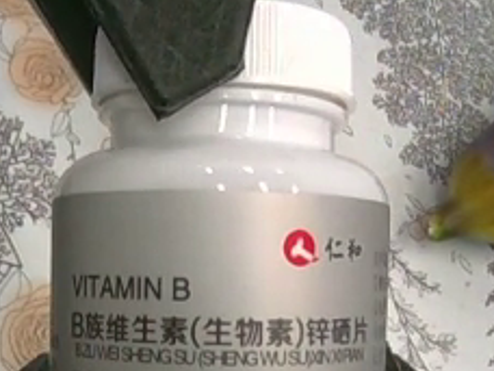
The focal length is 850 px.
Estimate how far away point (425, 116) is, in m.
0.376
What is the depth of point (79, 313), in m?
0.113
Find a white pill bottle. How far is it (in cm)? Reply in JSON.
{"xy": [224, 244], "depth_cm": 10.5}
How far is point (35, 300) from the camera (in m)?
0.303
